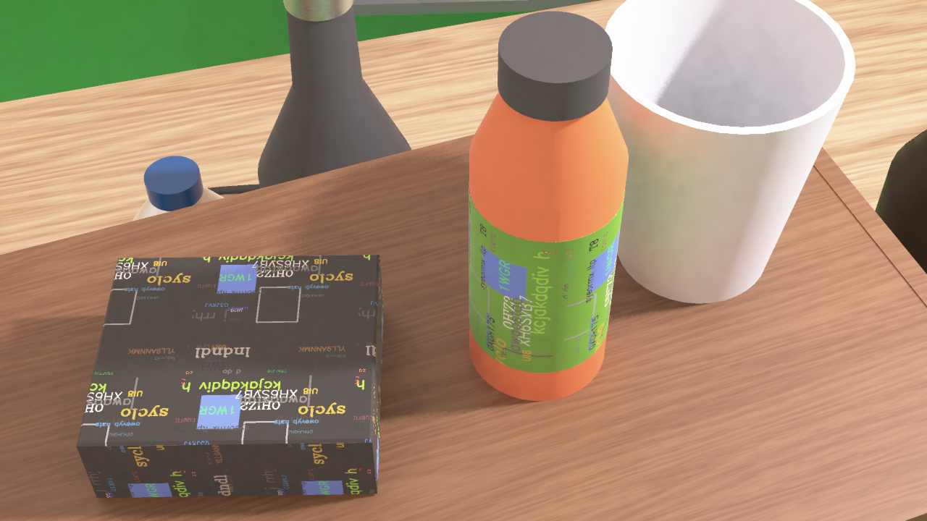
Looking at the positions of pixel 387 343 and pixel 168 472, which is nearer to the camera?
pixel 168 472

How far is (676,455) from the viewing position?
1.324 ft

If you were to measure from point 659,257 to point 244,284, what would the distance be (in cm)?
13.7

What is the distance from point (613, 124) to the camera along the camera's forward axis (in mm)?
356

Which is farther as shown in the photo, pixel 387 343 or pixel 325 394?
pixel 387 343

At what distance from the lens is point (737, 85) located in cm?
44.3

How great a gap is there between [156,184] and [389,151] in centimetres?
15.8

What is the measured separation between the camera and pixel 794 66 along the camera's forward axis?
424mm

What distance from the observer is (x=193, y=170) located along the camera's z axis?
2.299 ft

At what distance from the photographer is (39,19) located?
2468mm

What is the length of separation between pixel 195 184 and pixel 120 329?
0.304m

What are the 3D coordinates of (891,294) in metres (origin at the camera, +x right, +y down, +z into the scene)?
(0.148, 0.012, 0.448)

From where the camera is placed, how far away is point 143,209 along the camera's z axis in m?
0.715

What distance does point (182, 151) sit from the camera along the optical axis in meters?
0.906

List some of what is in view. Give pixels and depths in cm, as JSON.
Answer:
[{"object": "bottle", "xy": [545, 210], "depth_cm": 35.3}]

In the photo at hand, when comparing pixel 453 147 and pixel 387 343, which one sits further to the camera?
pixel 453 147

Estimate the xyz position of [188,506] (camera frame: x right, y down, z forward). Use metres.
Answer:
(-0.083, 0.075, 0.392)

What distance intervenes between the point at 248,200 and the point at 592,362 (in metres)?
0.148
